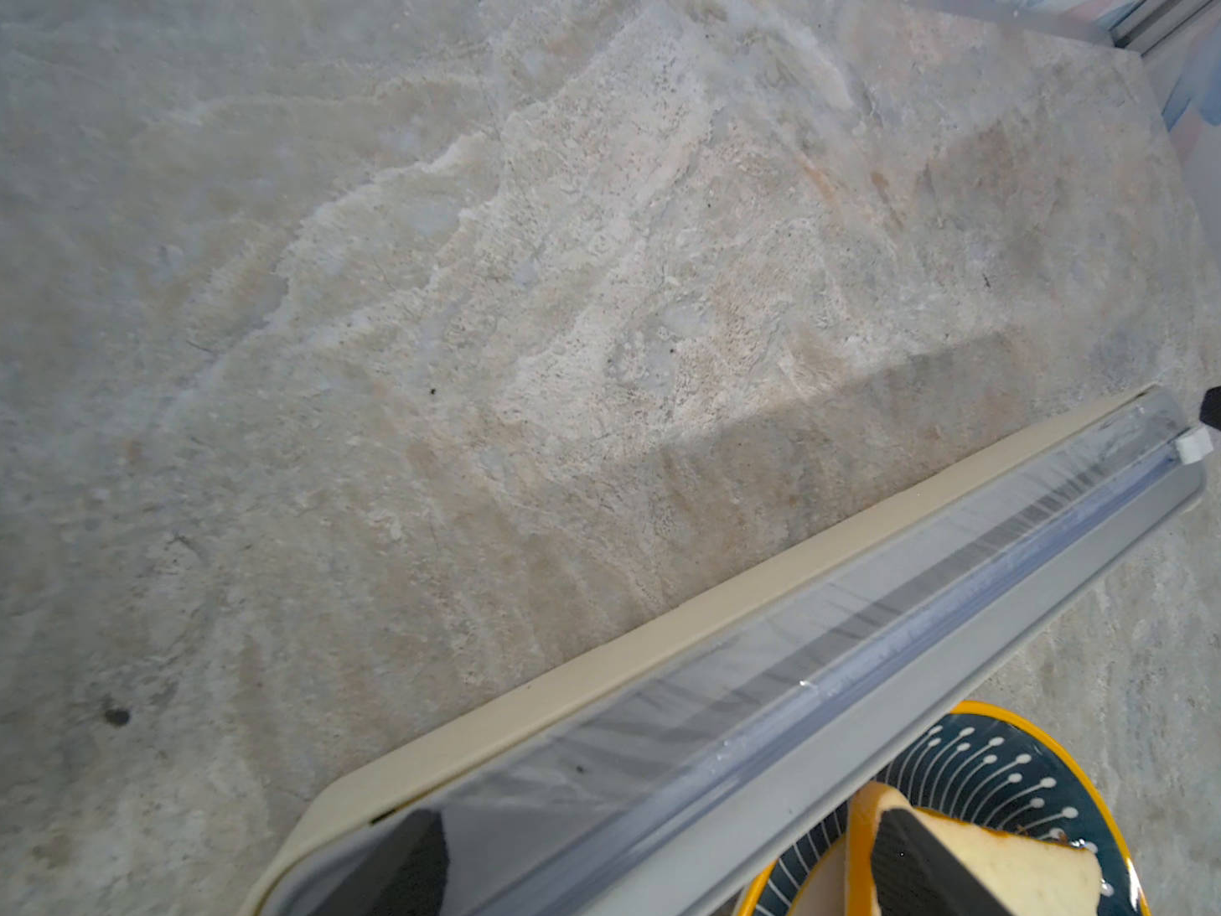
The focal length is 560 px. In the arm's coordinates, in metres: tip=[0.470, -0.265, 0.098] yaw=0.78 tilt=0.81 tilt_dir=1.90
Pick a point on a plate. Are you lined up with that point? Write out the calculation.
Plate: pixel (985, 769)
Going straight down, the gripper lands at: (551, 757)
Gap right in the image ≈ 0.163 m
Gap up in the image ≈ -0.013 m
Image right, in the arm's axes = (cos(yaw), sin(yaw)) = (cos(0.78), sin(0.78)) = (0.711, 0.703)
Image up, in the arm's axes = (-sin(yaw), cos(yaw)) = (-0.703, 0.711)
Move = gap right × image right + gap up × image up = 0.163 × (0.711, 0.703) + (-0.013) × (-0.703, 0.711) = (0.125, 0.105) m
Goal = tip + move = (0.470, -0.265) + (0.125, 0.105) = (0.595, -0.160) m
Length of the move = √(0.125² + 0.105²) = 0.163 m
Lined up (within 0.02 m)? 0.163 ≥ 0.02, so no
